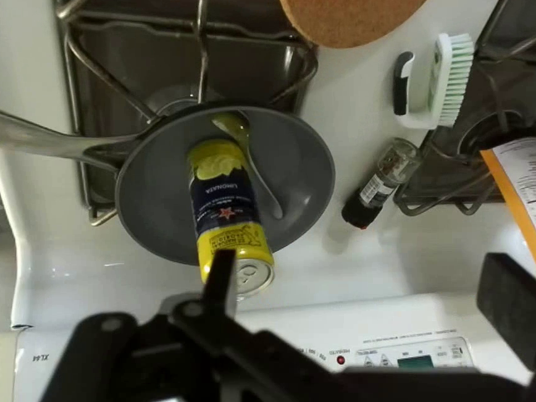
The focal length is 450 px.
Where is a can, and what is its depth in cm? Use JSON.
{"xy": [229, 230], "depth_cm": 34.0}
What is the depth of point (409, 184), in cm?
61.1
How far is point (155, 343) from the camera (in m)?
0.111
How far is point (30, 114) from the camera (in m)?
0.403
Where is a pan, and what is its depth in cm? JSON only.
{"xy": [144, 155], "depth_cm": 39.6}
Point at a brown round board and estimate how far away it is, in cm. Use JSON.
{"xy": [341, 23], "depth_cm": 38.6}
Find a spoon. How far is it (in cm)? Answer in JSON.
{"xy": [232, 123], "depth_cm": 39.5}
